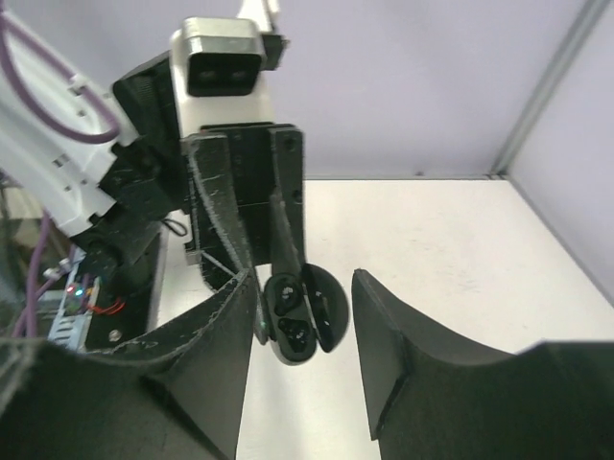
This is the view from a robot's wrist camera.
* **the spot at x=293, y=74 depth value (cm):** 65.3
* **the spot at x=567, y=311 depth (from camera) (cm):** 57.7
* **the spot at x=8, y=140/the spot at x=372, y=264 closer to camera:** spot at x=8, y=140
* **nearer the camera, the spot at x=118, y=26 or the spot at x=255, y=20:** spot at x=255, y=20
